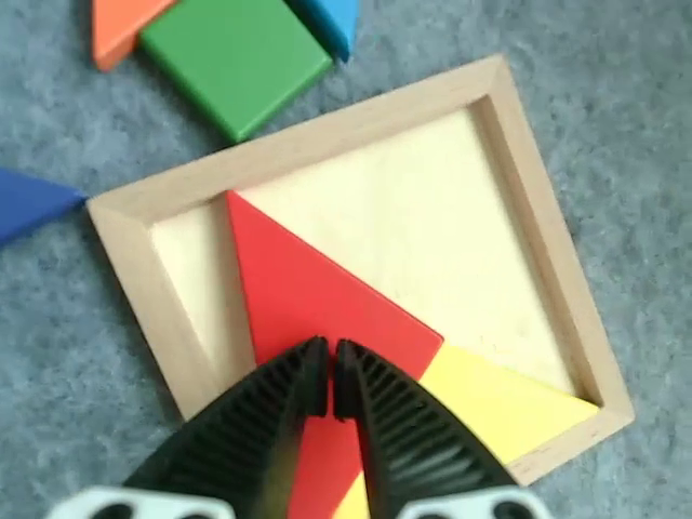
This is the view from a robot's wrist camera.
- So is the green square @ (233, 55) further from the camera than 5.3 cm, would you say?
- yes
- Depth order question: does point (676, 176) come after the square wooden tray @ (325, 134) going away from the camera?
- yes
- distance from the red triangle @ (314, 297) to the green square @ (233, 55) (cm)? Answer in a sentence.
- The estimated distance from the green square @ (233, 55) to the red triangle @ (314, 297) is 6.5 cm.
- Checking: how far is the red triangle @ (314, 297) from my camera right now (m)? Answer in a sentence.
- The red triangle @ (314, 297) appears at a camera distance of 0.126 m.
